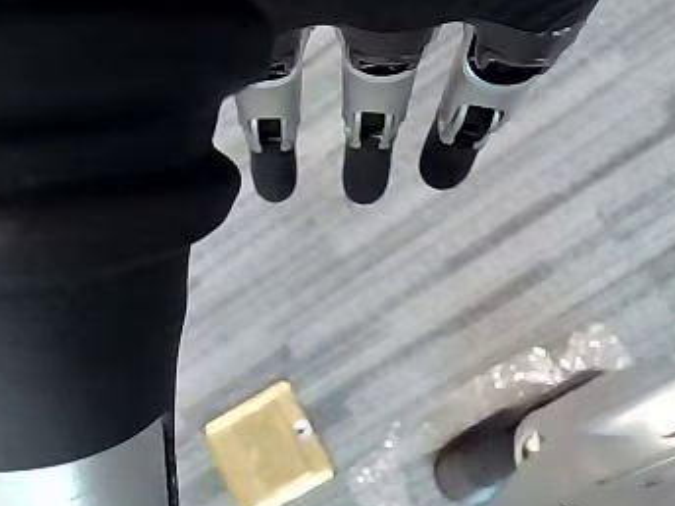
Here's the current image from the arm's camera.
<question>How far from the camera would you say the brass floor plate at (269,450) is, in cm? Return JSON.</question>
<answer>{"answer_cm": 65}</answer>
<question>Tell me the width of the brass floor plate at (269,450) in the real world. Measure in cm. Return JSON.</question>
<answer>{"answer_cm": 12}</answer>
